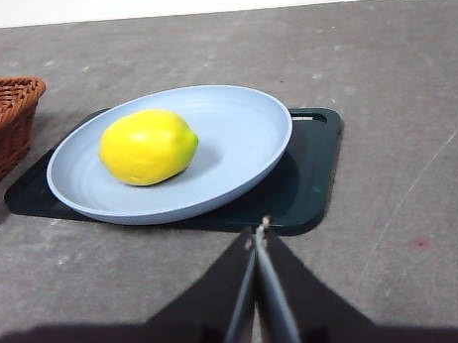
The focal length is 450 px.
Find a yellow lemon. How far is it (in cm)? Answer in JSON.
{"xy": [148, 147], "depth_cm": 33.1}
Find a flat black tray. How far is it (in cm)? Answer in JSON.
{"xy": [313, 165], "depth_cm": 35.7}
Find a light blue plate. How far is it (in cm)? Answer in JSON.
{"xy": [240, 128], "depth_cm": 40.8}
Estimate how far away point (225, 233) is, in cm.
31.6
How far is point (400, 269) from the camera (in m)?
0.268
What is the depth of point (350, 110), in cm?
43.2
